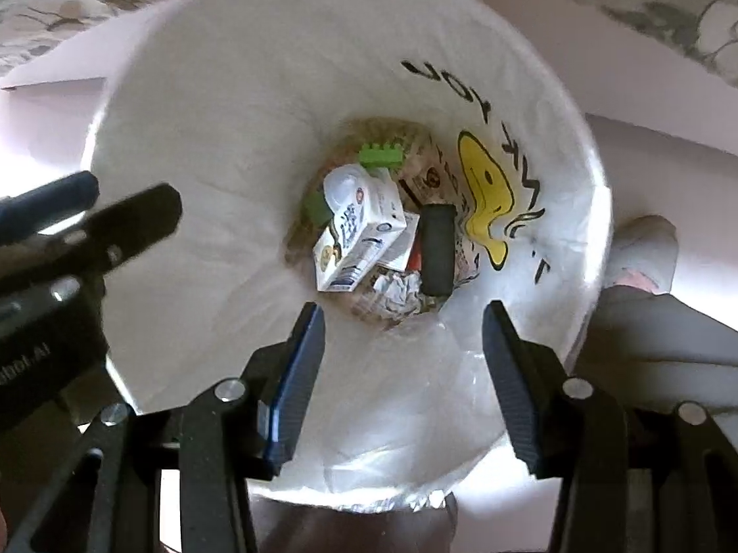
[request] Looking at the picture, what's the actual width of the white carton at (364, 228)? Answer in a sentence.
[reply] From the image, the width of the white carton at (364, 228) is estimated at 6.0 cm.
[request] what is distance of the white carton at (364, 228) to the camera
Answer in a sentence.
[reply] The distance between the lens and the white carton at (364, 228) is 33.2 cm.
